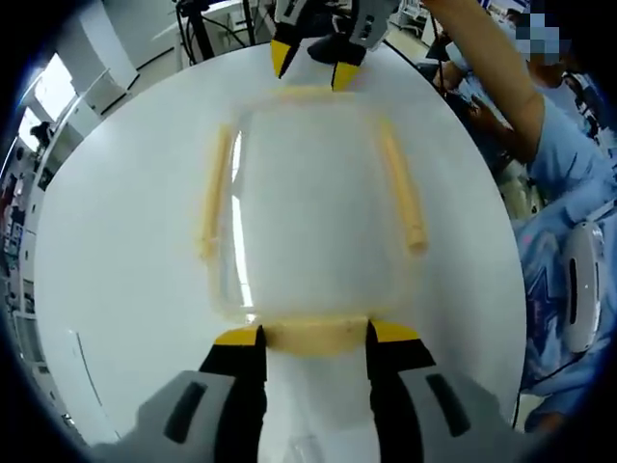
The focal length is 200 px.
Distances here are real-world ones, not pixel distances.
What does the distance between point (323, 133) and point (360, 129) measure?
0.034 metres

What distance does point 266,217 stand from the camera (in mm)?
141

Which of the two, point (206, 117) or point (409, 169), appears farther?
point (206, 117)

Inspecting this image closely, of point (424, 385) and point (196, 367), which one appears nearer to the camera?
point (424, 385)

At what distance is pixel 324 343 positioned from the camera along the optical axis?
0.347 ft

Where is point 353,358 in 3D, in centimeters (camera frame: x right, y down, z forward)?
(2.6, 8.3, 11.3)

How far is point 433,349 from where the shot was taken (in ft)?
0.369

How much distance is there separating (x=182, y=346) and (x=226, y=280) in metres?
0.069

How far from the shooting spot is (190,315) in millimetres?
120

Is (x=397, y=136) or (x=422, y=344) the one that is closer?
(x=422, y=344)

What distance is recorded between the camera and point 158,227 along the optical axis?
0.139 meters

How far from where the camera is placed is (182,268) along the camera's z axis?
0.130 meters

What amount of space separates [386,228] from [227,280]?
117mm

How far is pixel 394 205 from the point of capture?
0.472 feet

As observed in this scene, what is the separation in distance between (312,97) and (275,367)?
0.789 ft

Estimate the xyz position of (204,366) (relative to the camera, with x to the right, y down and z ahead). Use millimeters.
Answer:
(-45, 55, 60)

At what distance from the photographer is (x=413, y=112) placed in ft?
0.581

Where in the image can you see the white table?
[125,251]
